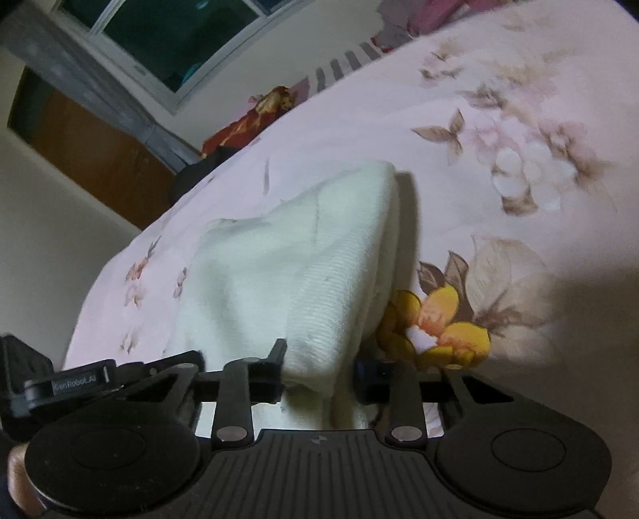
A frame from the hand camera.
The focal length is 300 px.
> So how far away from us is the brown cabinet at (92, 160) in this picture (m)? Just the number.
1.644
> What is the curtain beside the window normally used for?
Blocking light and providing privacy
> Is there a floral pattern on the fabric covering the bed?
Yes, there is.
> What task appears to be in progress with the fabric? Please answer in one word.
Folding
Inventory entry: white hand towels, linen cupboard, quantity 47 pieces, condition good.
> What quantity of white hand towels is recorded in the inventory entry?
The entry records a quantity of 47 pieces.
